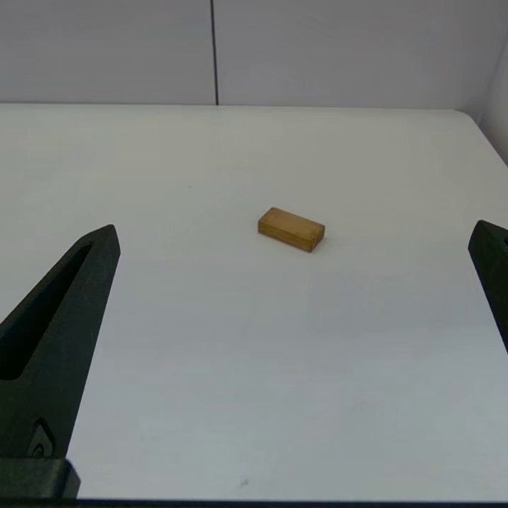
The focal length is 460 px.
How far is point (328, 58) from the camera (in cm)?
62.9
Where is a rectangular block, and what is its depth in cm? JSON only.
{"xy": [292, 228], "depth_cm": 43.1}
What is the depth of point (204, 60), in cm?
63.7
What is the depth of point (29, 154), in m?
0.60
